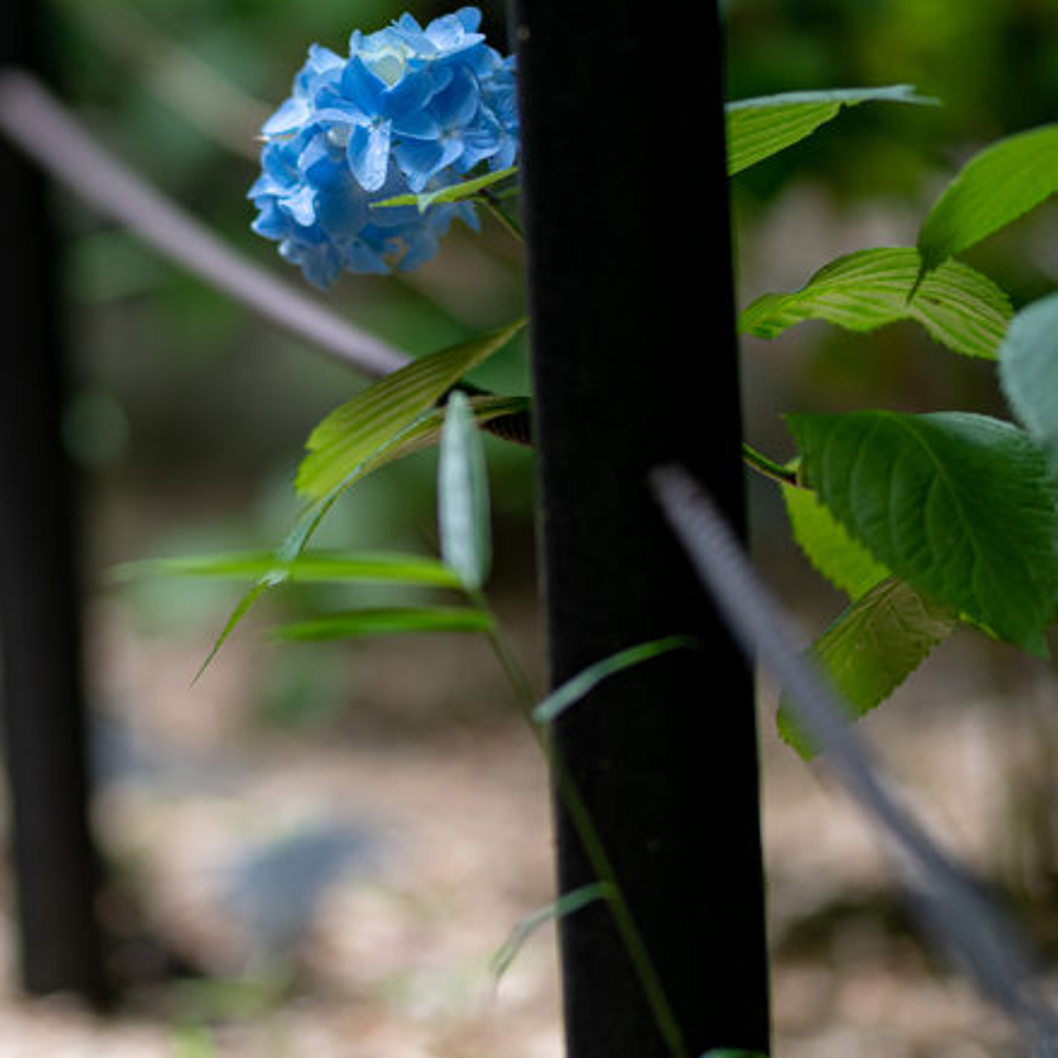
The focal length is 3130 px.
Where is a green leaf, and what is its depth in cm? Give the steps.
Location: (299, 568)
Edge pixels: (119, 568), (453, 575)
Apparent size = sqrt((453 - 119)^2 + (575 - 568)^2) = 334 px
True size ≈ 12.2 cm
Distance = focal length * true size / apparent size = 3130 * 12.2 / 334 = 114.3 cm
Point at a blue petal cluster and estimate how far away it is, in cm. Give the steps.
Location: (383, 147)
Edge pixels: (282, 253), (484, 44)
Apparent size = sqrt((484 - 282)^2 + (253 - 44)^2) = 291 px
True size ≈ 10.5 cm
Distance = focal length * true size / apparent size = 3130 * 10.5 / 291 = 112.9 cm
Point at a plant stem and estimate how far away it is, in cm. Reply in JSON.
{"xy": [652, 999], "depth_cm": 109.7}
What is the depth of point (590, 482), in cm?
109.6
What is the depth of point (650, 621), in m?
1.094
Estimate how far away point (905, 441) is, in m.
1.104
